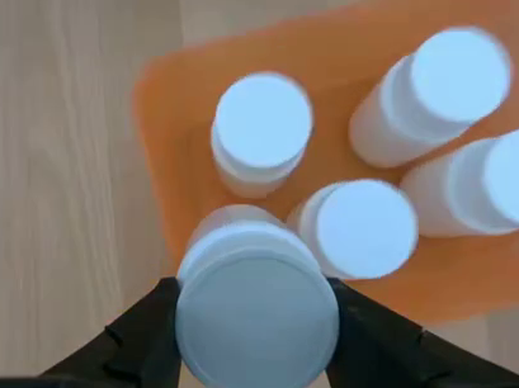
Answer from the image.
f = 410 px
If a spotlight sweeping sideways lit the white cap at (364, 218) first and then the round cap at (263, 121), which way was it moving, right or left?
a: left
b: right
a: left
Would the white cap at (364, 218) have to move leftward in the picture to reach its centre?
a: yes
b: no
a: yes
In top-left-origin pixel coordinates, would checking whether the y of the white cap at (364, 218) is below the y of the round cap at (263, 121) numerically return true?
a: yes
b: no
b: no
